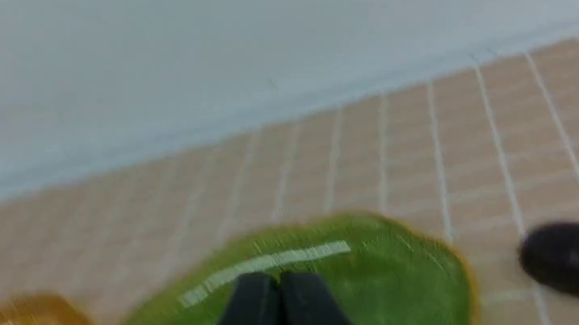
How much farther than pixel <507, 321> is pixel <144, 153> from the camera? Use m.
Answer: 0.223 metres
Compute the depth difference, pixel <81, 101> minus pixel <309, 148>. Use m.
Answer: 0.092 metres
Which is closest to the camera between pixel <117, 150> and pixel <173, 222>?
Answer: Pixel <173, 222>
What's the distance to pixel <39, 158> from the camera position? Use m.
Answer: 0.592 metres
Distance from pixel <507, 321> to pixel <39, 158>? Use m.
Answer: 0.401 metres
